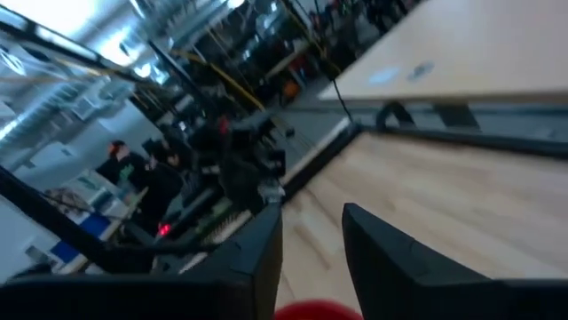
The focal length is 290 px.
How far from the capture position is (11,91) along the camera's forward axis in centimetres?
375.8

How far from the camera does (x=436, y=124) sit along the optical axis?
0.590 m

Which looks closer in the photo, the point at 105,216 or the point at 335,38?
the point at 105,216

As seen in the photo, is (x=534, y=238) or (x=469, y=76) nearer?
(x=534, y=238)

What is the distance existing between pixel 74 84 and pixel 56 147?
92.5 cm

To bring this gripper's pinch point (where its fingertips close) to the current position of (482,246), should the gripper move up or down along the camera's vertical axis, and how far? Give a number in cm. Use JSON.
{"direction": "down", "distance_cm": 8.3}

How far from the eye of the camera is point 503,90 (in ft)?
1.567

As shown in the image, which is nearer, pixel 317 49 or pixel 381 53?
pixel 381 53

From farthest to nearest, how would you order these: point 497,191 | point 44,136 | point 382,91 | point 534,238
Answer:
point 44,136, point 382,91, point 497,191, point 534,238

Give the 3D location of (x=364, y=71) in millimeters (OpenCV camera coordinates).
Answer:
(321, -364, 1166)

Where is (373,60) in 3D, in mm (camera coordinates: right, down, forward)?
(372, -429, 1214)

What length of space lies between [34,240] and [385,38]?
341.8 cm

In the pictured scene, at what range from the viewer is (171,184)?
3529mm

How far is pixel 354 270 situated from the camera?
0.292ft

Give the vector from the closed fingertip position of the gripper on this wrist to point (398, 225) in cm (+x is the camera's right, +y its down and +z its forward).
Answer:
(17.1, 8.4, 34.9)

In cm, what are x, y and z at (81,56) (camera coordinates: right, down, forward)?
(-181.5, -93.1, 253.1)

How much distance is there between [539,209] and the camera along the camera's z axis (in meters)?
0.329

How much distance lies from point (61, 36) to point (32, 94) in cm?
235.5

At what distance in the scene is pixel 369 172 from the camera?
63.6 cm

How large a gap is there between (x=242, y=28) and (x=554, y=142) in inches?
187.81

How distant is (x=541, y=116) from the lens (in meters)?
0.430

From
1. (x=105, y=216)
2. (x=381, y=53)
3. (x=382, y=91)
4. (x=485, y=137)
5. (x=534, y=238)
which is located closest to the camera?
(x=534, y=238)

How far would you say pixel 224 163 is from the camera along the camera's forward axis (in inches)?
21.29

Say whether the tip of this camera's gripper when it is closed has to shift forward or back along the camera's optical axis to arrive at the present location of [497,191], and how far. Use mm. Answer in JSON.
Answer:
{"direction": "forward", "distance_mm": 275}

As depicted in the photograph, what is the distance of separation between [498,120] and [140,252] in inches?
32.72

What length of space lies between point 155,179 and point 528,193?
365.3cm

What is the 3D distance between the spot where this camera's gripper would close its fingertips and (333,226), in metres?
0.488
